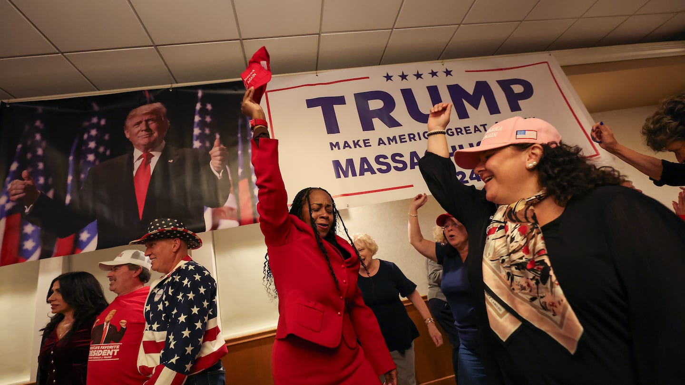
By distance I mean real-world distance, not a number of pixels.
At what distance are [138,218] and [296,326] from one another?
2008mm

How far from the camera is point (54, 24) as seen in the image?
2395mm

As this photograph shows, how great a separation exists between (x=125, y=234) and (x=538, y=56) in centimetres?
416

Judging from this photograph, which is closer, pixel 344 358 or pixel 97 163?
pixel 344 358

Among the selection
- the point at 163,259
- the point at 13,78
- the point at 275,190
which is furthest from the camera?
the point at 13,78

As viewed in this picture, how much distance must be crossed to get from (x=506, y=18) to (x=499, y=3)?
273mm

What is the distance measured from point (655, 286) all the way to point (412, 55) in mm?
3077

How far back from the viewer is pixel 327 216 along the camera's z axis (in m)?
1.67

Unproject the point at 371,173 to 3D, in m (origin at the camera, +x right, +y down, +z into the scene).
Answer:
(0.25, -0.16, 2.89)

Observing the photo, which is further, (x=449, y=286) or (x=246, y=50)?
(x=246, y=50)

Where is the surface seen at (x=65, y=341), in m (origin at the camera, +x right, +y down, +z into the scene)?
(-1.89, 1.02, 2.35)

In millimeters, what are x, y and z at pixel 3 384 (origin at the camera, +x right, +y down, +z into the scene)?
(-2923, 1659, 2963)

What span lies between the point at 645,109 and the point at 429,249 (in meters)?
4.71

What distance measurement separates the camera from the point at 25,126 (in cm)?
283

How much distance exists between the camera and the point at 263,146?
1.35m

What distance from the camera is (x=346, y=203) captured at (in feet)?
9.14

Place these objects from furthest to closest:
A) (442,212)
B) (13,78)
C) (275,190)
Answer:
(442,212) → (13,78) → (275,190)

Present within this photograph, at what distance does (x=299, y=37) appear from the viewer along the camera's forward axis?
9.45ft

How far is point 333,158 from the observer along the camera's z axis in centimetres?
291

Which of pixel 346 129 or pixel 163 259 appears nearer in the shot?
pixel 163 259

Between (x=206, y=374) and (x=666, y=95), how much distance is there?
6229 mm

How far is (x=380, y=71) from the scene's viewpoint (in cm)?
328

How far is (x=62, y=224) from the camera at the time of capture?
2604 millimetres
